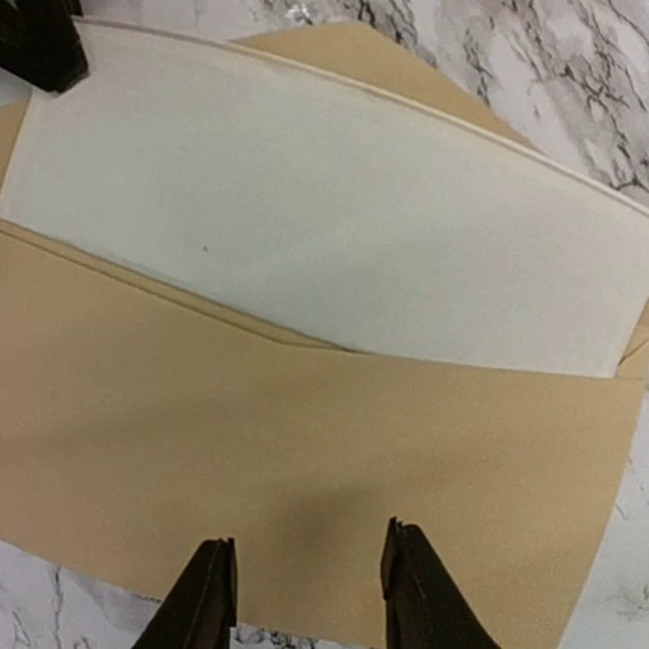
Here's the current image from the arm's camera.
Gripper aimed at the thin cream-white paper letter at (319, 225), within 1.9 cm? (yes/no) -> no
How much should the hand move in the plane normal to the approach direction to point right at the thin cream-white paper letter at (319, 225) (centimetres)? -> right: 0.6 cm and up: 4.6 cm
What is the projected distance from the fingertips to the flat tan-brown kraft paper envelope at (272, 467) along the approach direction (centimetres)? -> about 3.9 cm
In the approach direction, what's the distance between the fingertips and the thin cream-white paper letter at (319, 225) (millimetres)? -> about 64 mm
